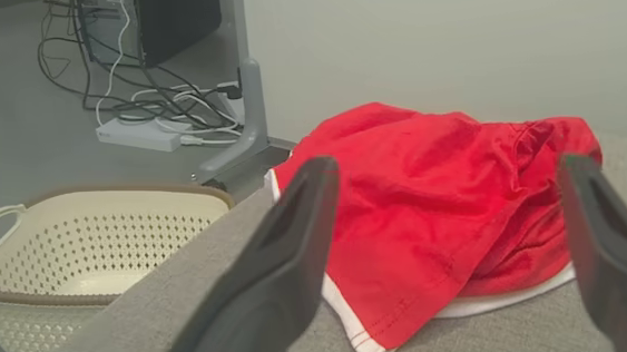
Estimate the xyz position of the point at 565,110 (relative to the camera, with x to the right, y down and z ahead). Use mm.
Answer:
(365, -95, 742)

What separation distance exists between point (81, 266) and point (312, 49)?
484 millimetres

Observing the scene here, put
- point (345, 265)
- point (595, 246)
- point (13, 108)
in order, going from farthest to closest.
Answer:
point (13, 108) → point (345, 265) → point (595, 246)

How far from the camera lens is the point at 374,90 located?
0.927m

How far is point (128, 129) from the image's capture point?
1.299 m

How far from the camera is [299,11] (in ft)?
3.115

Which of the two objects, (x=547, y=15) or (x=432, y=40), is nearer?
(x=547, y=15)

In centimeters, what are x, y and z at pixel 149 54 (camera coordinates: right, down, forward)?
(-42.8, -33.3, 159.8)

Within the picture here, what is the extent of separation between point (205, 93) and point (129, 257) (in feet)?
1.854

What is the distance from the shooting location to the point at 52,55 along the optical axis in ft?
5.875

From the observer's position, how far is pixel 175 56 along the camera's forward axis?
68.47 inches

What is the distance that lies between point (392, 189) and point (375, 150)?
40 mm

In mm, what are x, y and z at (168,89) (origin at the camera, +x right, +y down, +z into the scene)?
(-348, -220, 1476)

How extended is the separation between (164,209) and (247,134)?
0.315 meters

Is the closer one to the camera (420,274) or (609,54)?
(420,274)

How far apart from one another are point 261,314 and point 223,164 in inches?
40.63

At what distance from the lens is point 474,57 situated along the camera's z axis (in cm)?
79.7

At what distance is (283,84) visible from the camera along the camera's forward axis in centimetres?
104.4

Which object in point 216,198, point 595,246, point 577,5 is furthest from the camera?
point 216,198

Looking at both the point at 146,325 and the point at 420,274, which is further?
the point at 146,325

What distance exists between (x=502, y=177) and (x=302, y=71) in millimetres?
717

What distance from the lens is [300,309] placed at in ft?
0.276

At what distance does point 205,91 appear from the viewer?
4.608 ft
